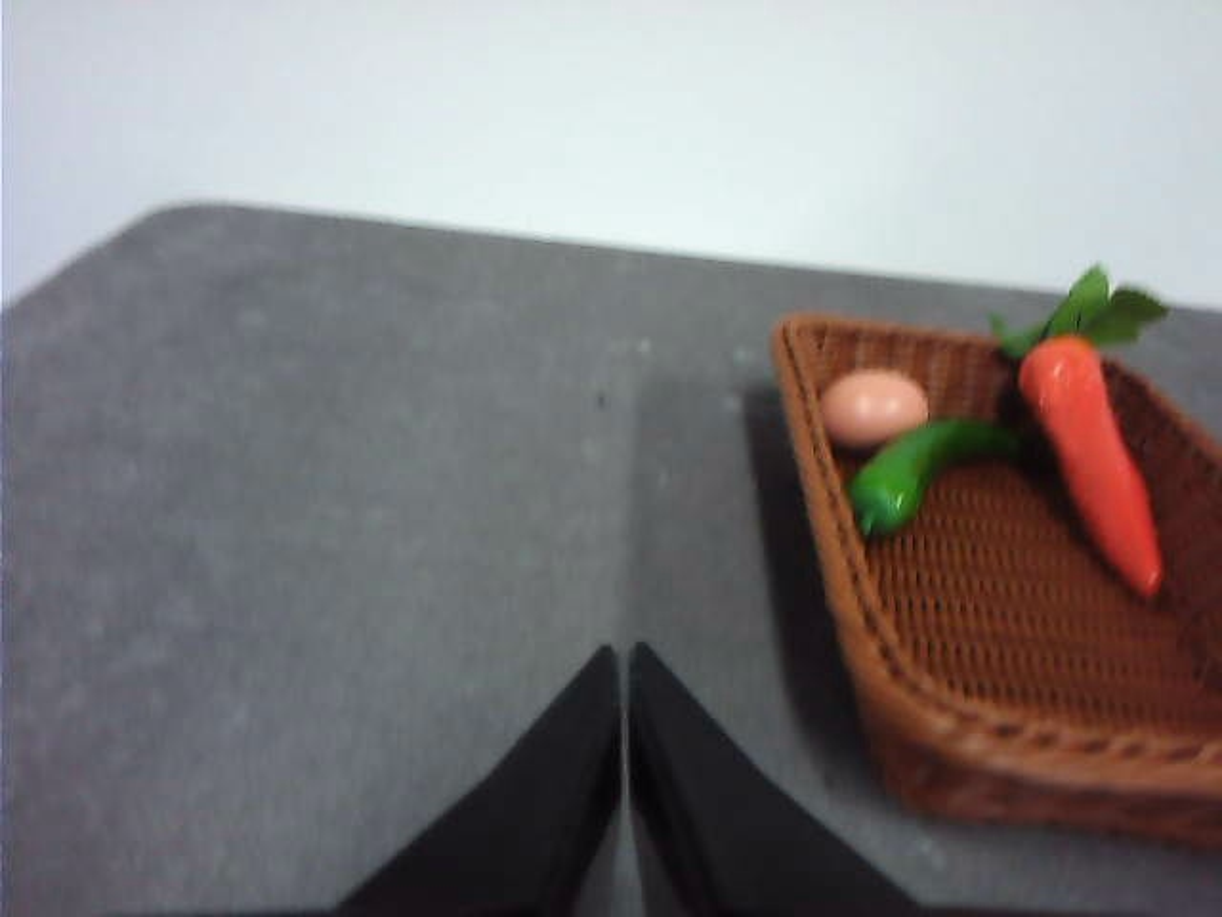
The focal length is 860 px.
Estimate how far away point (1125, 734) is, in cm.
22.6
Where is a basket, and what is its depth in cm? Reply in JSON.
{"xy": [1028, 692], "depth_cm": 31.4}
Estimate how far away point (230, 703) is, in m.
0.28
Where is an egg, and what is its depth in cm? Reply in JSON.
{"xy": [871, 405], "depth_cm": 42.9}
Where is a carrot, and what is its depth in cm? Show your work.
Pixel: (1062, 386)
Opposite edges: (1065, 480), (1129, 456)
Span in pixels = √((1129 − 1065)² + (480 − 456)²) = 68 px
Physical span ≈ 3.0 cm
Depth = focal length × physical span / span in pixels = 860 × 3.0 / 68 = 37.9 cm
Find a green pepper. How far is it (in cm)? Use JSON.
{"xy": [888, 488], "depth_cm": 36.7}
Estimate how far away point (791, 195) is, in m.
0.71
